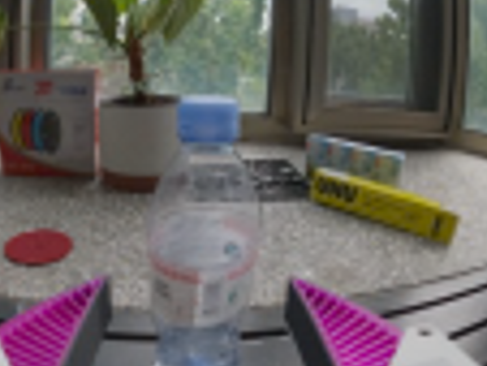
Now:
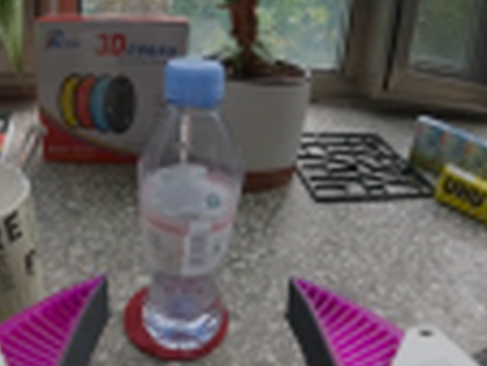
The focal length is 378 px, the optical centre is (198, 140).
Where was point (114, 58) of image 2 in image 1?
[45, 97]
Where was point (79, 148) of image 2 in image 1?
[25, 164]
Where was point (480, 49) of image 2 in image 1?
[419, 78]
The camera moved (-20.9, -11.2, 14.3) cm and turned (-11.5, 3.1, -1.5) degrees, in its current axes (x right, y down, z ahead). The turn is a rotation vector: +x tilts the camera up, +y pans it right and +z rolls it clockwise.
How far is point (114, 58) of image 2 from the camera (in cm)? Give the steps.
Match in image 1: (45, 97)
Lens distortion: too large to triangulate
Estimated depth ≈ 48.1 cm
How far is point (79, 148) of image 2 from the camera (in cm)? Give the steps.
Match in image 1: (25, 164)
Lens distortion: too large to triangulate
Estimated depth ≈ 53.3 cm
